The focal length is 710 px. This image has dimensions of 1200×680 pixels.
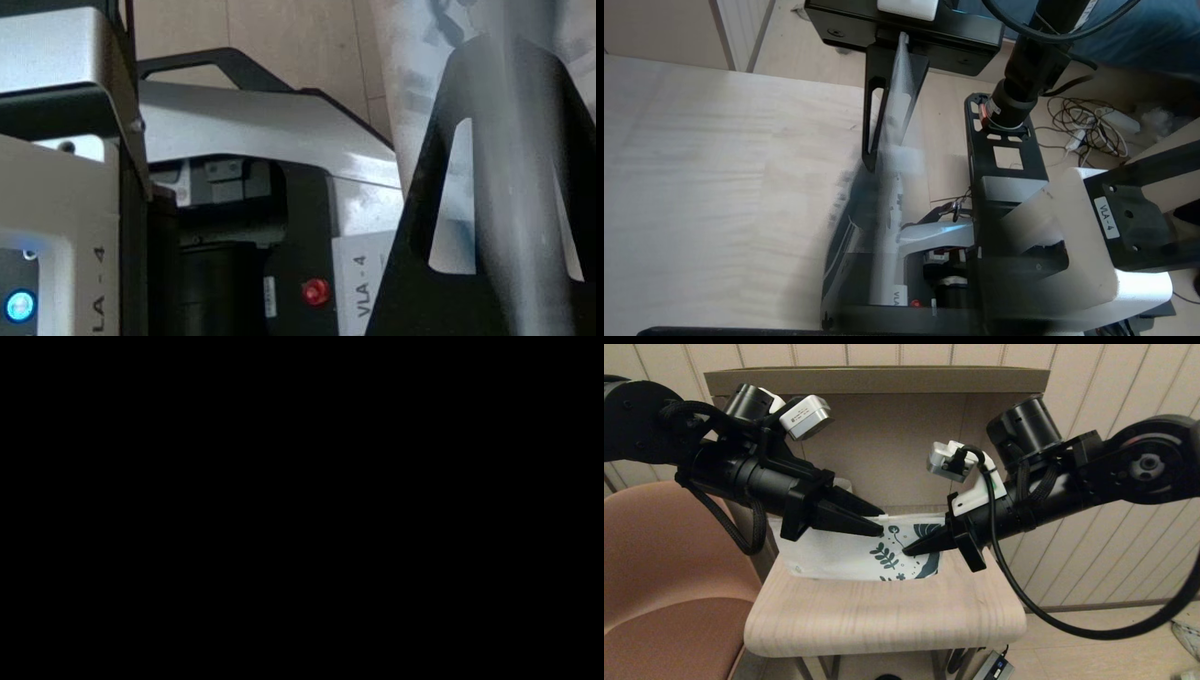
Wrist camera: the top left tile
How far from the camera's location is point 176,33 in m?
1.309

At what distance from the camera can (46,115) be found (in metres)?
0.504

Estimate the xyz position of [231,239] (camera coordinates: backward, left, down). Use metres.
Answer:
(-0.956, 0.076, 0.088)

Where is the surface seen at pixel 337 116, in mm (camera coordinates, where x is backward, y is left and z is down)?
(-860, -51, -63)

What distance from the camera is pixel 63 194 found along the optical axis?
42.8 centimetres

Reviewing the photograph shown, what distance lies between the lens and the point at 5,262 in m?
0.506

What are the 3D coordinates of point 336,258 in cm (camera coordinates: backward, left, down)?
(-82.1, -4.8, 10.0)

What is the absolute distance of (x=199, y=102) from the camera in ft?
2.996

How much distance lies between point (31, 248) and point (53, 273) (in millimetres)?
26

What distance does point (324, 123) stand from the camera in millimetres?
858

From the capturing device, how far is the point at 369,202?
2.702 feet

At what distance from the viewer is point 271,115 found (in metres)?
0.879

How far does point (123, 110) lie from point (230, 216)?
0.435 metres

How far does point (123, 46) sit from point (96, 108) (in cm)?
5.3

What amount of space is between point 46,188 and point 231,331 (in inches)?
16.86

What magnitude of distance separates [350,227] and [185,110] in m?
0.257

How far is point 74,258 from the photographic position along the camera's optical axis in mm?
432
